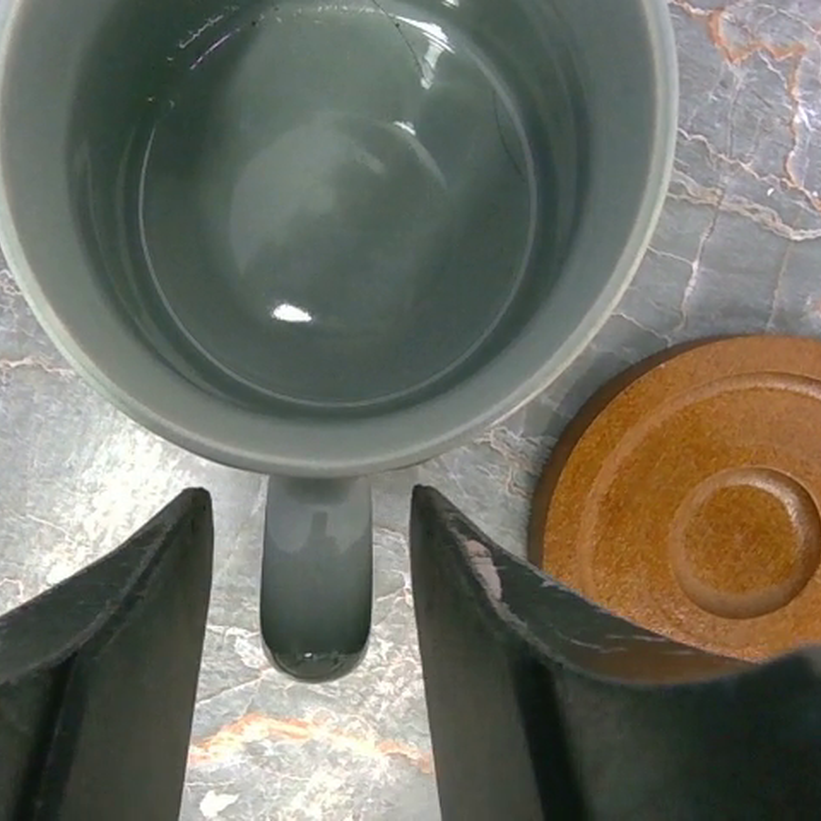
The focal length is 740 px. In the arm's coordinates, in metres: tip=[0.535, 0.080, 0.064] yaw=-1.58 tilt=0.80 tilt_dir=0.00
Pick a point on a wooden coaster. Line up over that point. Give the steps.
Wooden coaster: pixel (753, 496)
Where the gripper would land: (308, 505)
Error right in the picture ~ 0.115 m
Error up in the picture ~ -0.007 m
Picture right, in the arm's axes = (cos(yaw), sin(yaw)) = (cos(-1.58), sin(-1.58)) = (-0.009, -1.000)
Picture up, in the arm's axes = (-sin(yaw), cos(yaw)) = (1.000, -0.009)
Move = error right * picture right + error up * picture up = 0.115 * (-0.009, -1.000) + (-0.007) * (1.000, -0.009) = (-0.008, -0.115) m
Goal = tip + move = (0.535, 0.080) + (-0.008, -0.115) = (0.527, -0.035) m
Distance to move = sqrt((-0.008)**2 + (-0.115)**2) = 0.115 m
Lined up before moving (within 0.02 m)? 0.115 >= 0.02, so no
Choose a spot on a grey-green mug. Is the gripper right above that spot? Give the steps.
Grey-green mug: pixel (325, 206)
Where the gripper would land: (308, 505)
Error right in the picture ~ 0.003 m
Error up in the picture ~ 0.063 m
Picture right, in the arm's axes = (cos(yaw), sin(yaw)) = (cos(-1.58), sin(-1.58)) = (-0.009, -1.000)
Picture up, in the arm's axes = (-sin(yaw), cos(yaw)) = (1.000, -0.009)
Move = error right * picture right + error up * picture up = 0.003 * (-0.009, -1.000) + 0.063 * (1.000, -0.009) = (0.063, -0.004) m
Goal = tip + move = (0.535, 0.080) + (0.063, -0.004) = (0.598, 0.076) m
Distance to move = sqrt(0.063**2 + (-0.004)**2) = 0.063 m
Lined up (within 0.02 m)? 0.063 >= 0.02, so no
